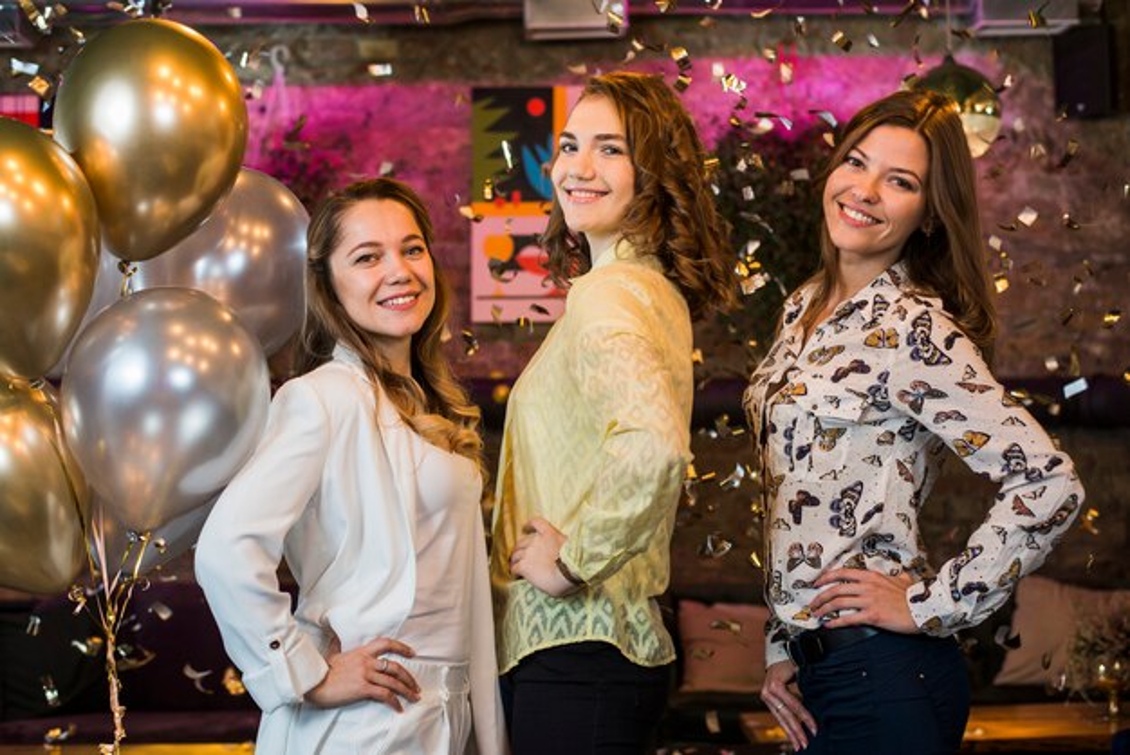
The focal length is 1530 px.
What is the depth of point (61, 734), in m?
5.312
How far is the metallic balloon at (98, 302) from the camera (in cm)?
252.7
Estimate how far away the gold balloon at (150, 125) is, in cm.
223.6
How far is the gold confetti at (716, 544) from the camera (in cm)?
330.2
